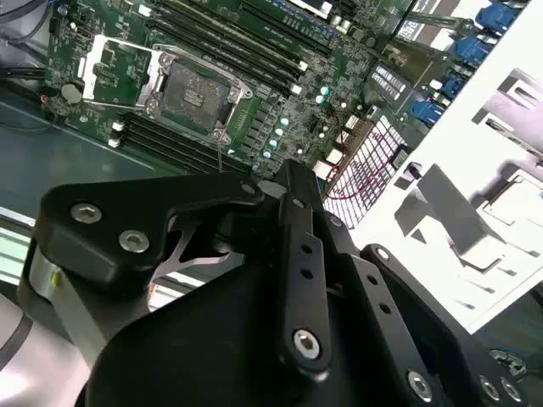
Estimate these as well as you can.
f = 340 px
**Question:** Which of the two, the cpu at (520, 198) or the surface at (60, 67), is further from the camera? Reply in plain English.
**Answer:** The cpu at (520, 198) is the farther one.

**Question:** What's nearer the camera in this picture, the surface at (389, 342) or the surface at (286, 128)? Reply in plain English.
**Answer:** The surface at (389, 342) is closer to the camera.

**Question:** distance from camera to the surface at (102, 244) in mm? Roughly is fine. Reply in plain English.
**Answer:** Maybe 70 mm.

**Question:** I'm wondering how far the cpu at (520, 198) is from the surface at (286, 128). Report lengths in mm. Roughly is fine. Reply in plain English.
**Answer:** I'd say 284 mm.

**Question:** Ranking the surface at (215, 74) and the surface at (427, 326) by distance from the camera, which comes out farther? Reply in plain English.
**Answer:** The surface at (215, 74) is further away.

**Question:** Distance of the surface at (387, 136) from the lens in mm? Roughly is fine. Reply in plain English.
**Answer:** Its depth is about 276 mm.

